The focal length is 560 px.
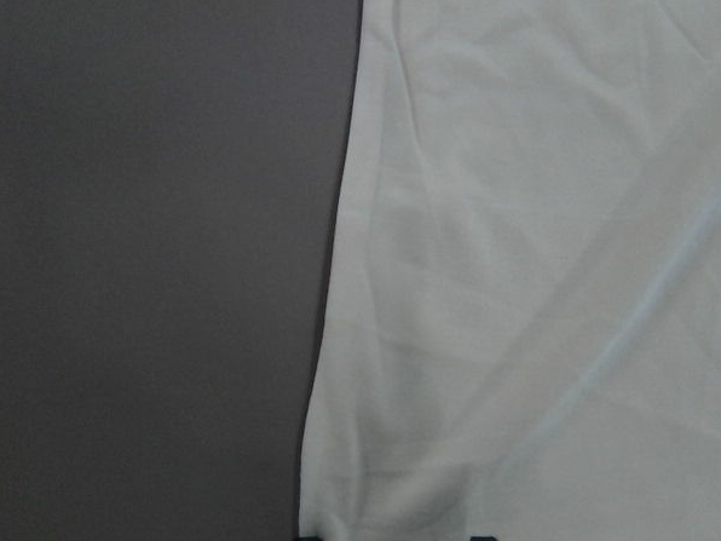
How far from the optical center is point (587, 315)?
0.172 meters

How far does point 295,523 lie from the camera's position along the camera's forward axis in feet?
0.499

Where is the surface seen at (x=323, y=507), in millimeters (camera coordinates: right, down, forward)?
(-10, 64, 152)

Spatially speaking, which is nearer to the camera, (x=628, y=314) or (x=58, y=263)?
(x=58, y=263)

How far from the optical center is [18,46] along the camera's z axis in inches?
6.26

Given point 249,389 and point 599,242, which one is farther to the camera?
point 599,242

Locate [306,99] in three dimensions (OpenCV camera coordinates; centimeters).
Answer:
(-1.6, -5.2, 17.0)

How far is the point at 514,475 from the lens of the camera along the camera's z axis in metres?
0.161

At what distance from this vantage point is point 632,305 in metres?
0.174

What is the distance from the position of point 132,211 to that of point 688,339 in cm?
17.2

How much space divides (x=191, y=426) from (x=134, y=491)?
0.021 metres

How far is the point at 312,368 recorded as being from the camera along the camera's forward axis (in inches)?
6.27

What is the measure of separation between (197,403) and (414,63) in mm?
120

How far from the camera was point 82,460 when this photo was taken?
0.480 ft

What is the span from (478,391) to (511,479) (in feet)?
0.086

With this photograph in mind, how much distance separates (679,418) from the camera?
0.566 ft

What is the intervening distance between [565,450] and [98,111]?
0.166 meters

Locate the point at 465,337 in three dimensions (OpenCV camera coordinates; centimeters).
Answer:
(3.1, 2.0, 16.6)

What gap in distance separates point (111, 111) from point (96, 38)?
2.3 cm

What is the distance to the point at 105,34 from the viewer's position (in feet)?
0.536
